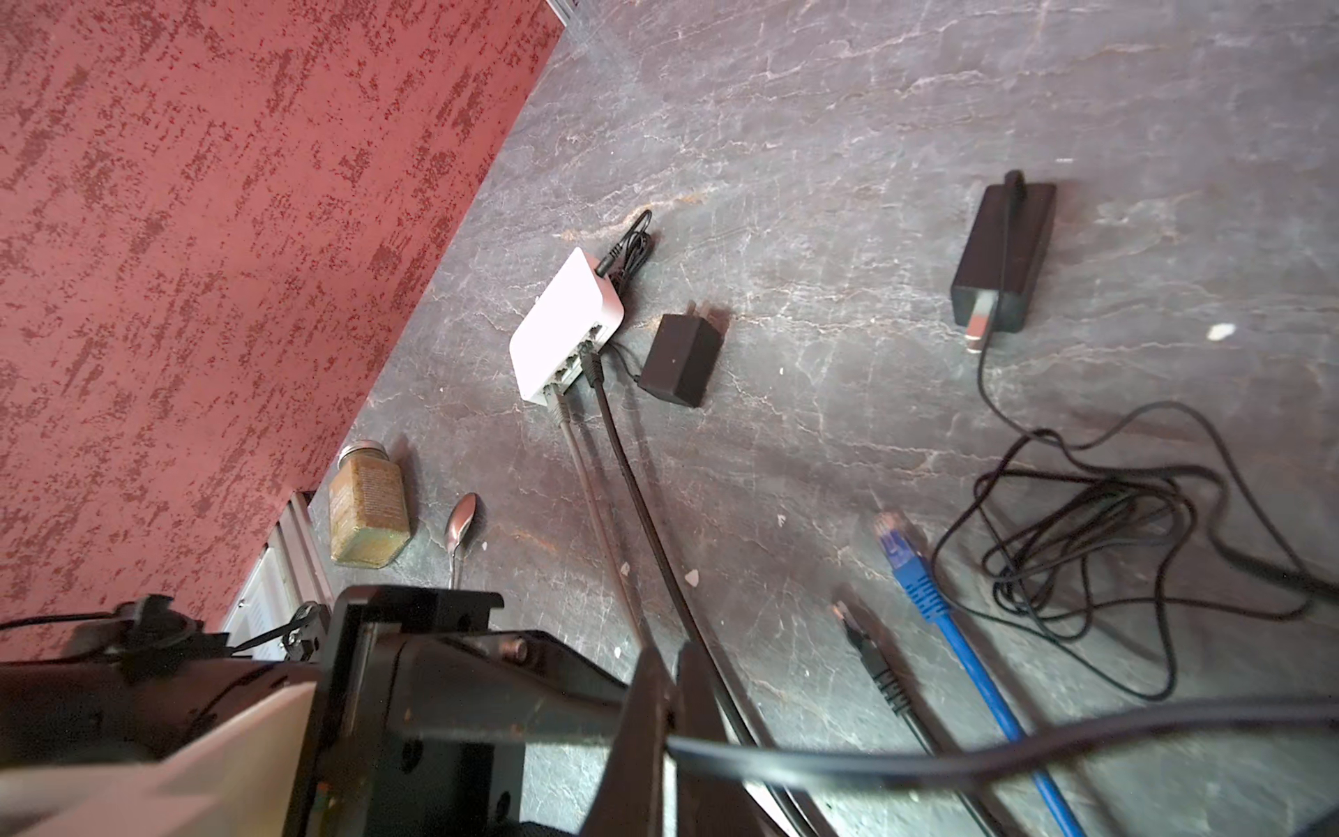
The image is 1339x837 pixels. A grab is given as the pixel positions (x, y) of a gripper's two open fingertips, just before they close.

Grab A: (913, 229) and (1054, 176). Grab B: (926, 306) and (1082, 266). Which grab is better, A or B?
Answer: B

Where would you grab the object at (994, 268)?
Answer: [[940, 279], [1066, 291]]

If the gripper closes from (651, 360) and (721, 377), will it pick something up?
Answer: Yes

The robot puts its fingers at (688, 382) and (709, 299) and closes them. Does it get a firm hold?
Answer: No

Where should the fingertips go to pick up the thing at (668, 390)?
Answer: [[637, 366], [741, 368]]

